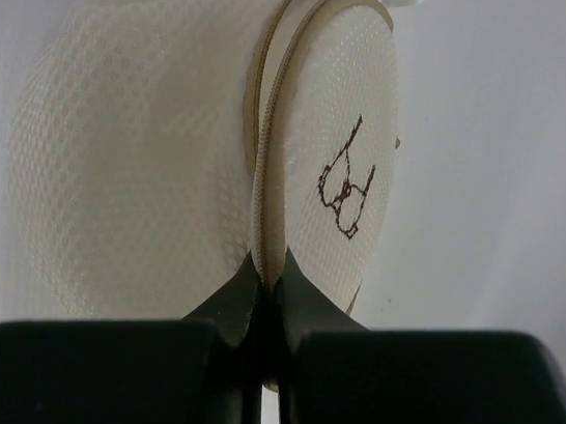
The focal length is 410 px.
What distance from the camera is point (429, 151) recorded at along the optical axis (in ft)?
0.893

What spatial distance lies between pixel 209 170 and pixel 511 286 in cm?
34.1

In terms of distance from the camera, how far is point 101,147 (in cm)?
14.7

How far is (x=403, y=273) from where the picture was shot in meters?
0.295

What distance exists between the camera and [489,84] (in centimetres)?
28.4

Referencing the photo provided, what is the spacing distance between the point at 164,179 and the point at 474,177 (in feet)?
0.794

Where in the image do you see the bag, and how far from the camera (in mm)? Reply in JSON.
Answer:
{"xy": [142, 156], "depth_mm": 150}

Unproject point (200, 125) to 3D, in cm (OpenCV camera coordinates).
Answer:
(-3.1, -3.2, 15.1)

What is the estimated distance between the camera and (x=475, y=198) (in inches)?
12.30

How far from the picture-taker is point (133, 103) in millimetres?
148

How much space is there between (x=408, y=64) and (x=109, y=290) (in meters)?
0.205

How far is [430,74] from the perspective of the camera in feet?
0.831

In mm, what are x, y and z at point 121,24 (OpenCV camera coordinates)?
(-59, -69, 145)

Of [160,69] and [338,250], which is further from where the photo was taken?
[338,250]

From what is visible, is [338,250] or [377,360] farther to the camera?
[338,250]

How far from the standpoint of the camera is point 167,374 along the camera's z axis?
0.033 m

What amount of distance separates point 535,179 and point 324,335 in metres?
0.381

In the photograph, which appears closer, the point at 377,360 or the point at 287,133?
the point at 377,360
